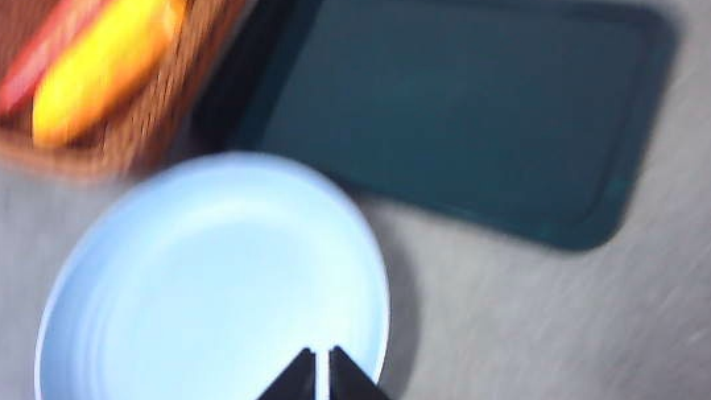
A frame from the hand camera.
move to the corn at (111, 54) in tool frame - Left by 5.2 inches, up by 1.3 inches, forward by 11.4 inches.
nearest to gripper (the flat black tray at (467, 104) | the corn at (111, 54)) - The flat black tray.
